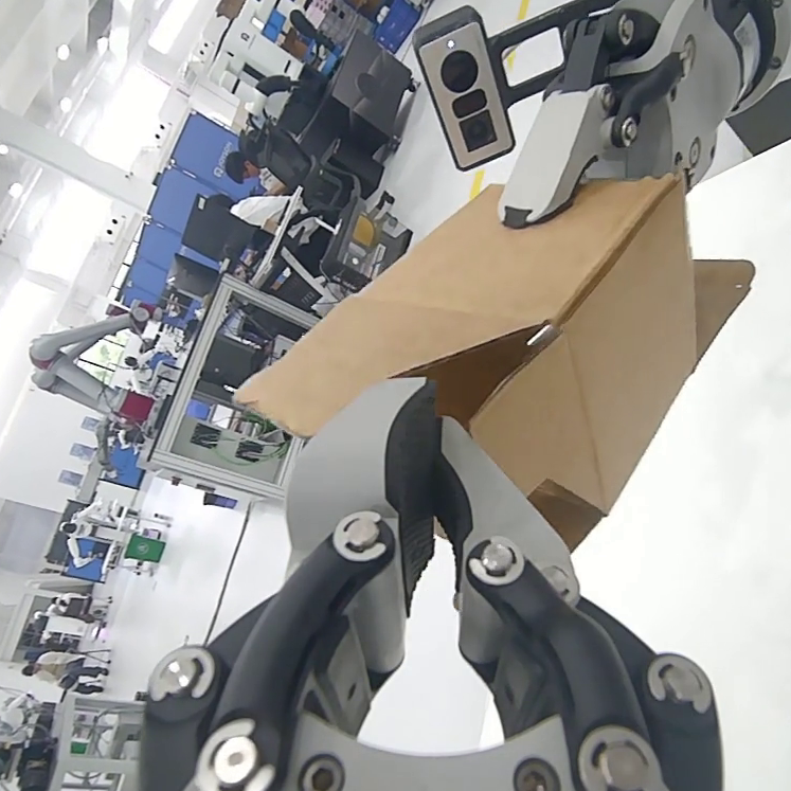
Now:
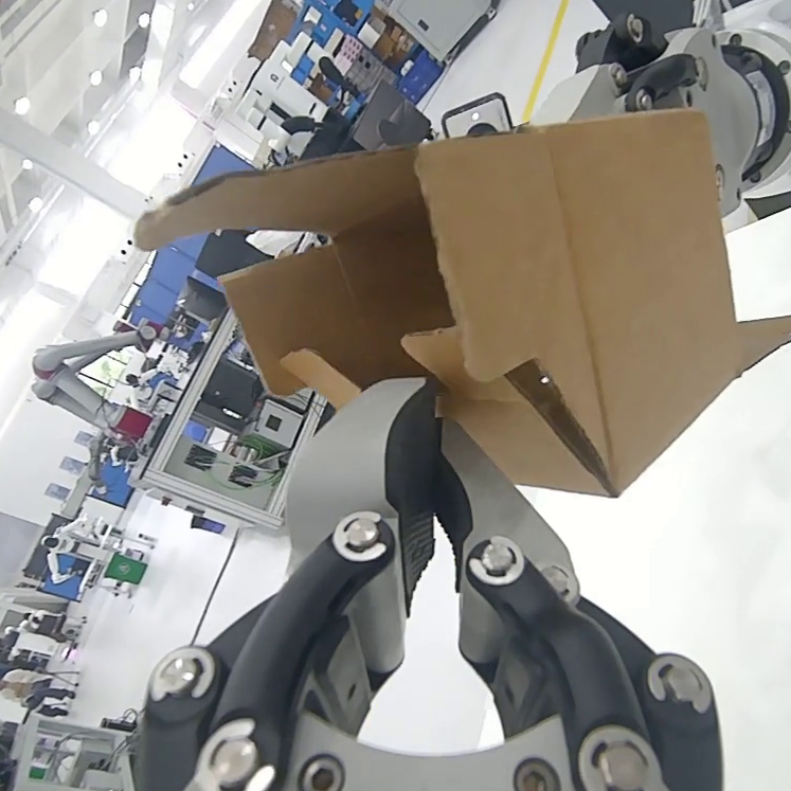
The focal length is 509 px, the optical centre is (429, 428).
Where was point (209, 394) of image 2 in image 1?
[208, 372]
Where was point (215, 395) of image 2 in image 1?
[214, 372]
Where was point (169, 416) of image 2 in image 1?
[171, 397]
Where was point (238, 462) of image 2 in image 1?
[244, 437]
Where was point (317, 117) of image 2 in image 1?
[292, 75]
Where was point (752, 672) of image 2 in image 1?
[745, 609]
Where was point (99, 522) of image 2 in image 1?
[114, 505]
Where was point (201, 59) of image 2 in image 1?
[169, 23]
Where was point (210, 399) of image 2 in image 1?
[209, 377]
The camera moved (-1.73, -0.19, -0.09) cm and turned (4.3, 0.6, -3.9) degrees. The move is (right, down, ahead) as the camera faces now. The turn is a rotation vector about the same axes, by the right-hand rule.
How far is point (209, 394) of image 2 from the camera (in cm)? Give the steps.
Same point in image 1: (208, 372)
Lens distortion: small
Corrected for the turn = (208, 372) rotated by (-4.3, -0.6, 3.9) degrees = (206, 395)
Shift in x = 206 - 209 = -3 px, too small to triangulate
Depth by eye ~ 349.3 cm
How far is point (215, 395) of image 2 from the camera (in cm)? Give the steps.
Same point in image 1: (214, 372)
Lens distortion: small
Corrected for the turn = (214, 372) rotated by (-4.3, -0.6, 3.9) degrees = (212, 396)
Shift in x = 212 - 215 = -3 px, too small to triangulate
Depth by eye ~ 352.4 cm
